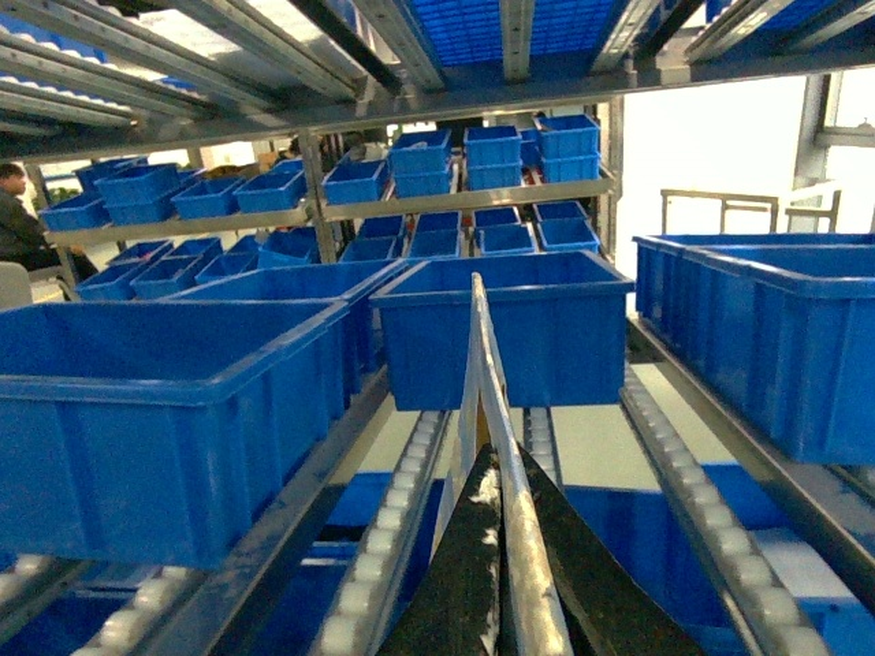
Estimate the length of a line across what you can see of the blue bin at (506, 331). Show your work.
Actual span: about 31.9 cm
Opposite edges: (386, 338), (625, 326)
Apparent span = sqrt((625 - 386)^2 + (338 - 326)^2) = 239 px
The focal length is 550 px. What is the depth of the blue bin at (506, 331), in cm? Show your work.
Depth = focal length * actual span / apparent span = 550 * 31.9 / 239 = 73.4 cm
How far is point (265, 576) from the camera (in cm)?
42.4
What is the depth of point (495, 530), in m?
0.072
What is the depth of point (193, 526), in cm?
42.1
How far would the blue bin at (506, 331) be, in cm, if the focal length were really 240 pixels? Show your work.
Depth = focal length * actual span / apparent span = 240 * 31.9 / 239 = 32.0 cm
